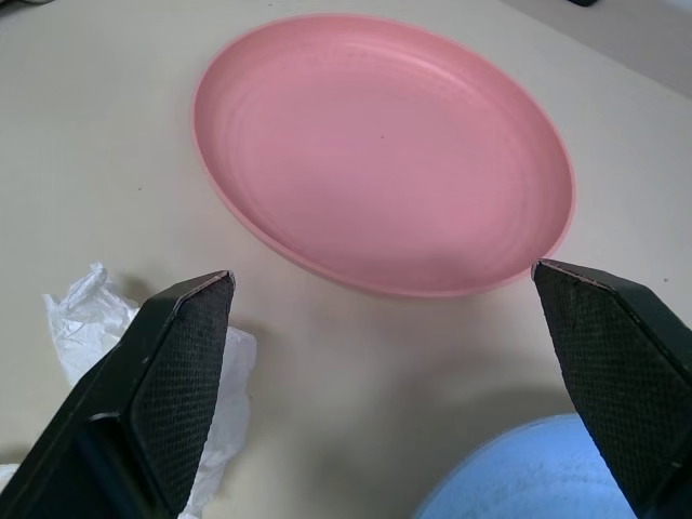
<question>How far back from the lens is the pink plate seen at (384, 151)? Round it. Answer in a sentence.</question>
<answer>In camera coordinates, the pink plate seen at (384, 151) has a depth of 24 centimeters.</answer>
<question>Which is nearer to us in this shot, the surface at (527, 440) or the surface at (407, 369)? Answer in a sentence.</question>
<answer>Of the surface at (527, 440) and the surface at (407, 369), the shallower in depth is the surface at (527, 440).</answer>
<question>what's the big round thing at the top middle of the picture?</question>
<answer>a pink plate</answer>
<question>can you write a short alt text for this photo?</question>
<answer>a robot gripper reaches over a pale table with a pink plate, a crumpled white piece of tissue or plastic, and part of a blue round object.</answer>
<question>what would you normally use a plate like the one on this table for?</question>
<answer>it's normally used for serving or eating food.</answer>
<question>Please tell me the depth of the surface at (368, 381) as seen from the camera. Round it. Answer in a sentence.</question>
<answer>The range from the camera to the surface at (368, 381) is 17 centimeters.</answer>
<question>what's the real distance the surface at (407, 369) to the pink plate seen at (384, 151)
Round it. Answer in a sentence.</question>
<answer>The distance separating the surface at (407, 369) and the pink plate seen at (384, 151) is roughly 13 centimeters.</answer>
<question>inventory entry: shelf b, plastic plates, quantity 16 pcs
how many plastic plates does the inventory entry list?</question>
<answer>16 pcs</answer>
